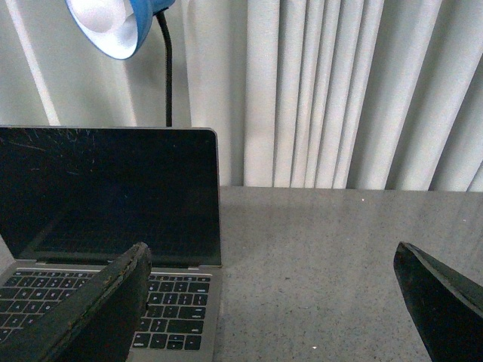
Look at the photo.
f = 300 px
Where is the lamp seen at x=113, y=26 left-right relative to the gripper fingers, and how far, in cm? 15.7cm to the left.
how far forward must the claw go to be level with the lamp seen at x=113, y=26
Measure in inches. 12.3in from the fingertips.
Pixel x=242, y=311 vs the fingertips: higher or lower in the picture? Pixel x=242, y=311 is lower in the picture.
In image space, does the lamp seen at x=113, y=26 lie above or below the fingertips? In the picture, the lamp seen at x=113, y=26 is above the fingertips.
